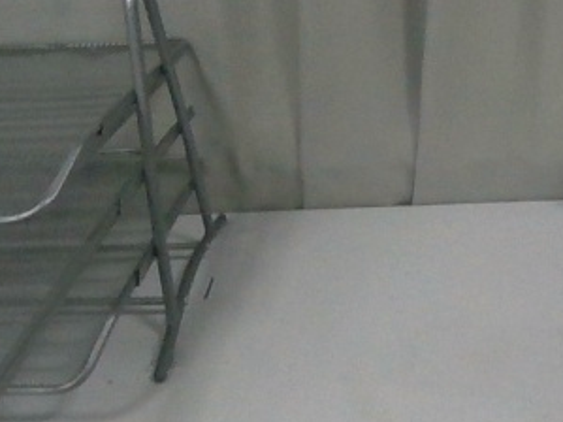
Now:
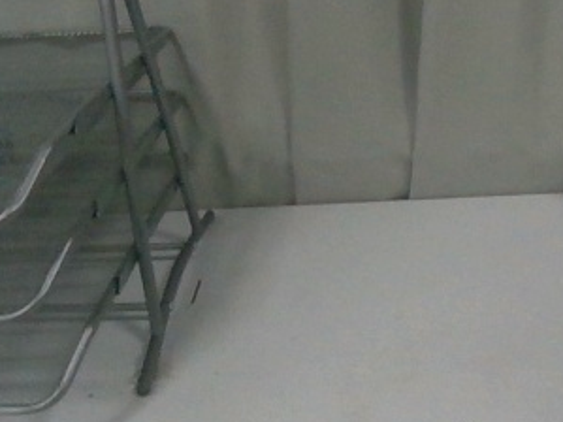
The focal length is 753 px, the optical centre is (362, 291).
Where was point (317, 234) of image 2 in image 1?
[324, 236]
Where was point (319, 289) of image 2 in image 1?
[325, 286]
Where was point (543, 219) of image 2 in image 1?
[540, 224]
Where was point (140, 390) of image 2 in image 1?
[156, 377]
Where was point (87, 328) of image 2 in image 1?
[110, 316]
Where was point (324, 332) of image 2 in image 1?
[330, 326]
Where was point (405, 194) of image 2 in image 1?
[408, 200]
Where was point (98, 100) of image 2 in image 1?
[122, 106]
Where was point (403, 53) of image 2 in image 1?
[407, 65]
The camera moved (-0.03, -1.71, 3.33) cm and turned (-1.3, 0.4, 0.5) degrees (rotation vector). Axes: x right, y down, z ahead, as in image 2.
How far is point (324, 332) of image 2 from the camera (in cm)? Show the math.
Same point in image 1: (330, 326)
Lens distortion: small
Corrected for the turn = (330, 326) rotated by (1.3, -0.4, -0.5) degrees = (325, 309)
Disparity in y = 309 − 332 = -23 px
Pixels from centre = 309 − 291 = 18 px
Depth = (focal length × move down − pixels from centre × move ahead) ÷ disparity = (753 × (-1.71) − 18 × 3.33) ÷ (-23) = (-1287.63 − 59.94) ÷ (-23) = -1347.57 ÷ (-23) = 58.6 cm
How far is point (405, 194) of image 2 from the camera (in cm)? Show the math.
Same point in image 1: (408, 200)
Lens distortion: small
Corrected for the turn = (408, 200) rotated by (1.3, -0.4, -0.5) degrees = (402, 182)
Disparity in y = 182 − 194 = -12 px
Pixels from centre = 182 − 291 = -109 px
Depth = (focal length × move down − pixels from centre × move ahead) ÷ disparity = (753 × (-1.71) − (-109) × 3.33) ÷ (-12) = (-1287.63 − (-362.97)) ÷ (-12) = -924.66 ÷ (-12) = 77.1 cm
